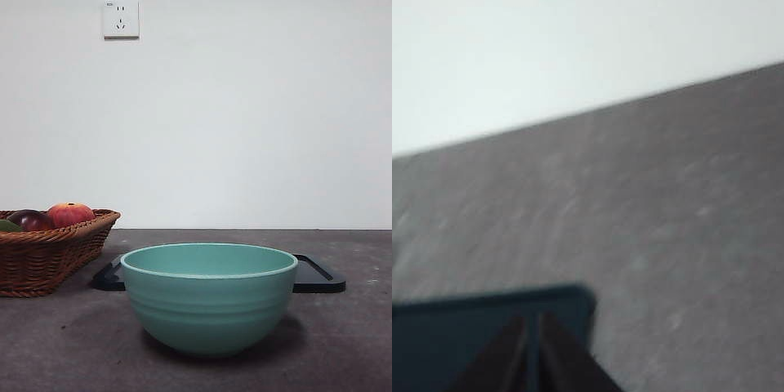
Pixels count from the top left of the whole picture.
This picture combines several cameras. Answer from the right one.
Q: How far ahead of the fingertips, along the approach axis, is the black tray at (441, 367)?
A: 284mm forward.
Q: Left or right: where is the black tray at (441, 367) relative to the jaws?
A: For the black tray at (441, 367), it's left.
